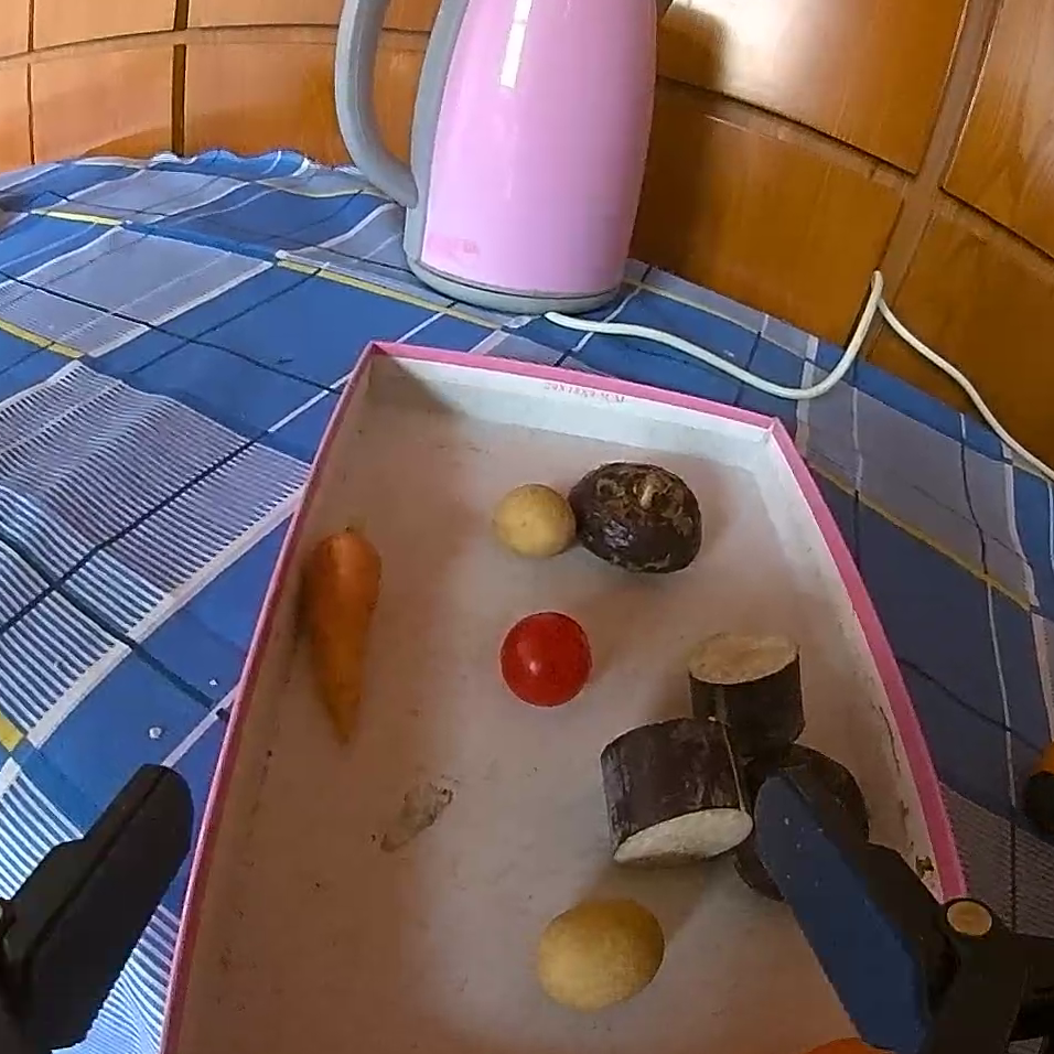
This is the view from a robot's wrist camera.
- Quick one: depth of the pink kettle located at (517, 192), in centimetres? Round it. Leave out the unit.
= 34
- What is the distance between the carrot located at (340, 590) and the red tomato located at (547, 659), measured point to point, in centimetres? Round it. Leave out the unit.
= 6
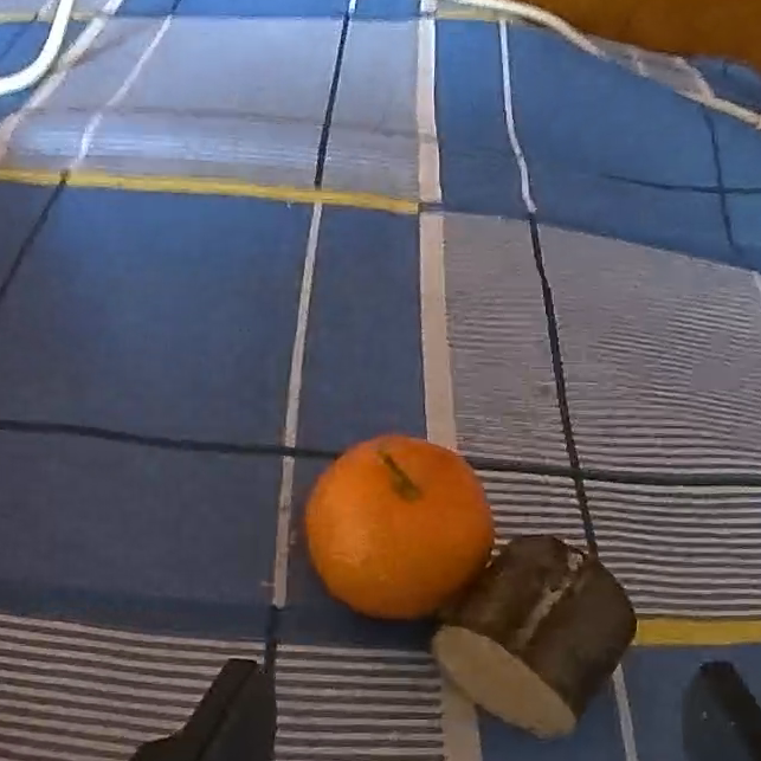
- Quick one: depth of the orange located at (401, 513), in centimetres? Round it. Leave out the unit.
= 14
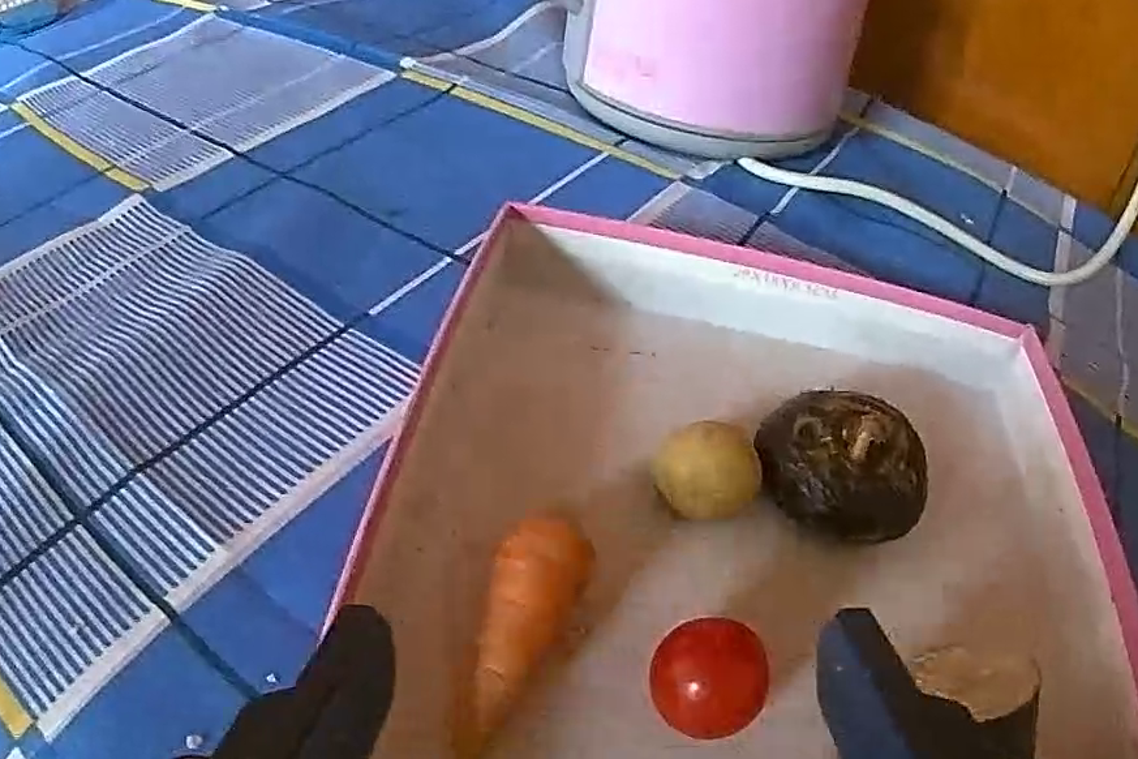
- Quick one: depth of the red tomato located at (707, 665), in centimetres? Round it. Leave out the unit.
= 15
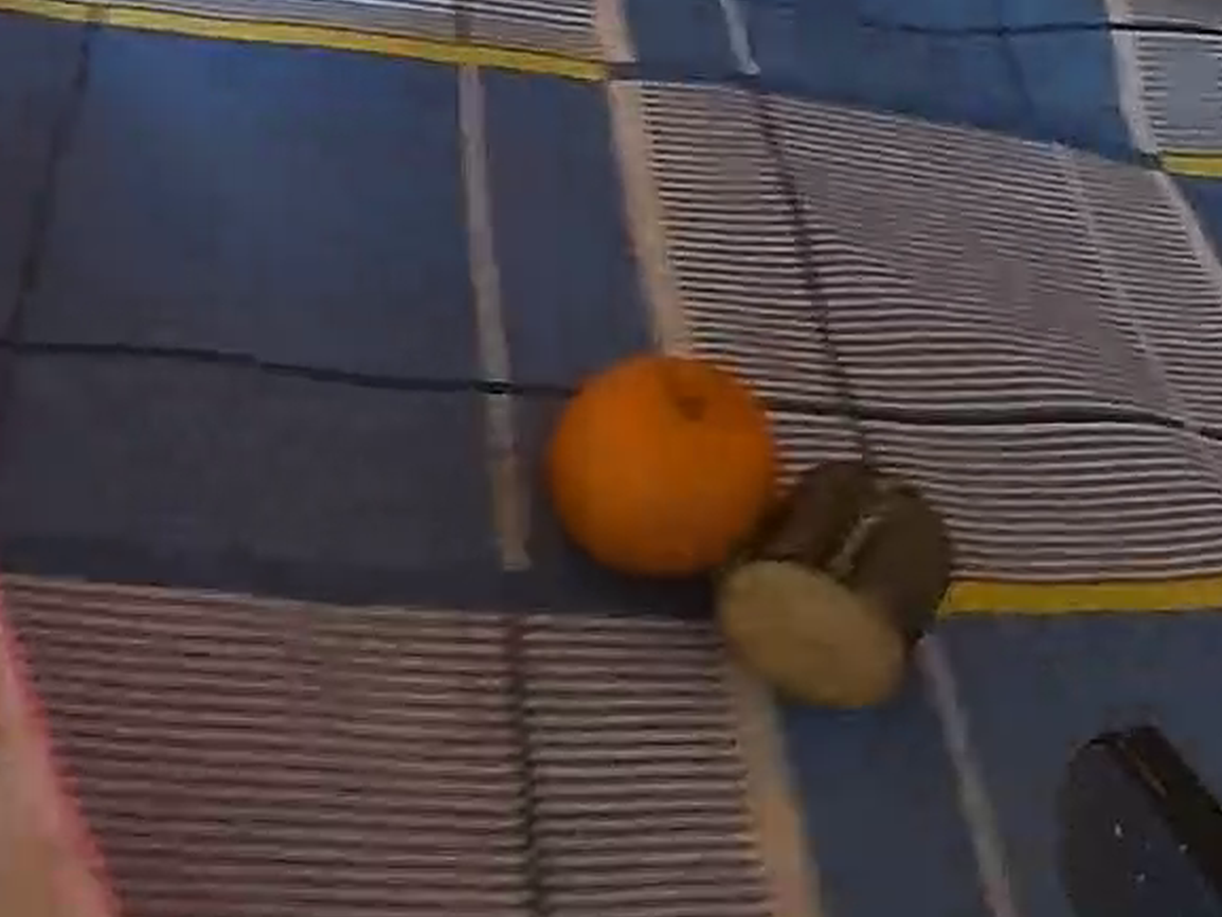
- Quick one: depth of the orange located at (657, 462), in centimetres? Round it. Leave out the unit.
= 21
